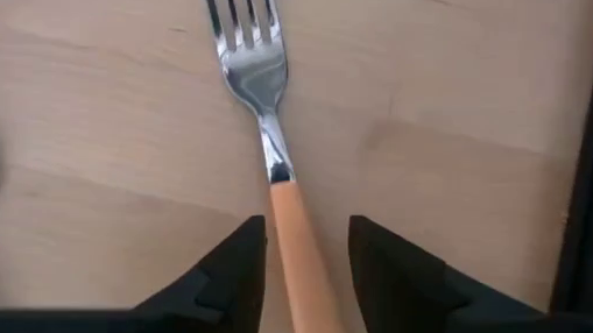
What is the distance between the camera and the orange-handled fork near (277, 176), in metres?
about 0.129 metres
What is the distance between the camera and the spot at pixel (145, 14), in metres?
about 0.137 metres
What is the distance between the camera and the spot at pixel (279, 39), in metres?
about 0.139 metres
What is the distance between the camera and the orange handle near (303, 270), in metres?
about 0.124 metres
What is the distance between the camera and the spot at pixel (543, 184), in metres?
about 0.146 metres
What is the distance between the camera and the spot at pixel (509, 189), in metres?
about 0.145 metres
